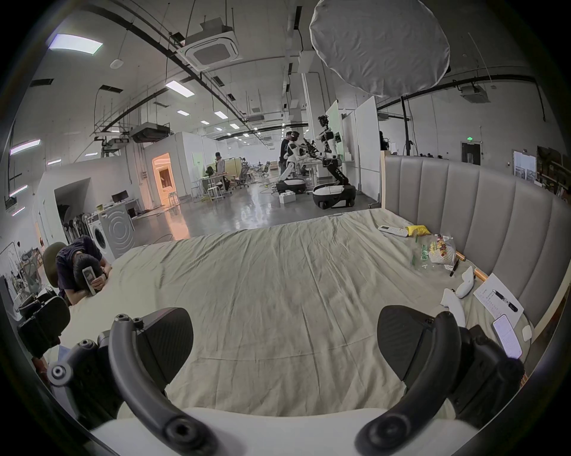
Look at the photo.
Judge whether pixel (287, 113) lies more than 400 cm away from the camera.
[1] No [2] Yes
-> [2]
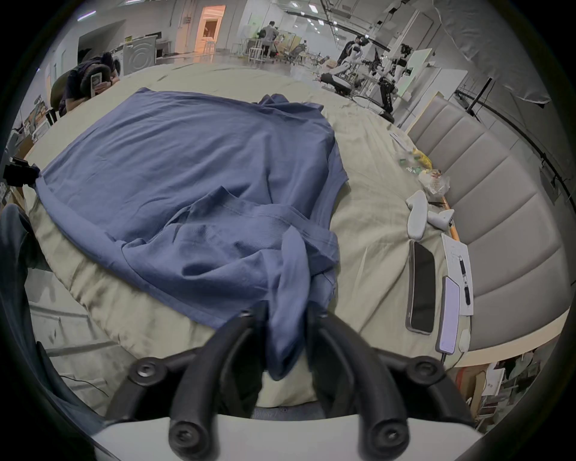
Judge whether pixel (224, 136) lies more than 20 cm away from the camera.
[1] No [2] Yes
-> [2]
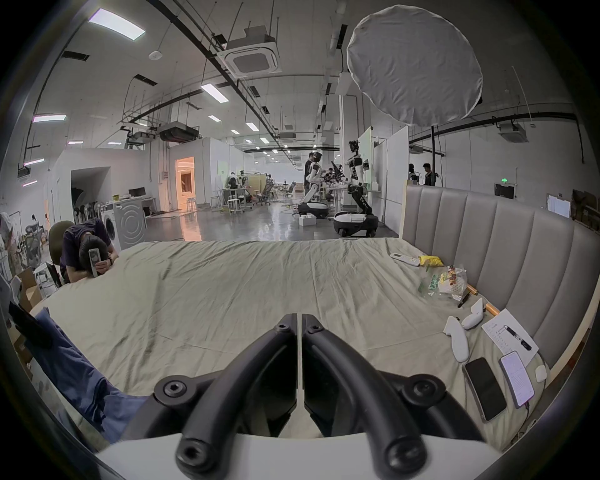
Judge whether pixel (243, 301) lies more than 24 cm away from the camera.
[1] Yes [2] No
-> [1]
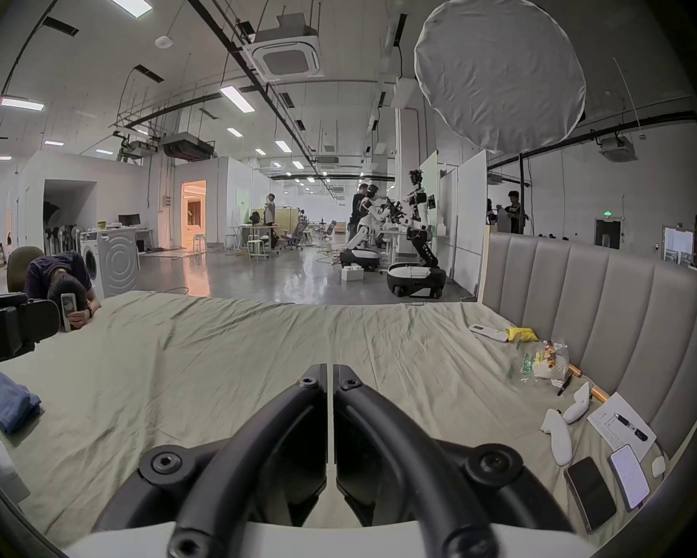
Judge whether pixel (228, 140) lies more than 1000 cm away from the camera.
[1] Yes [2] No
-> [2]
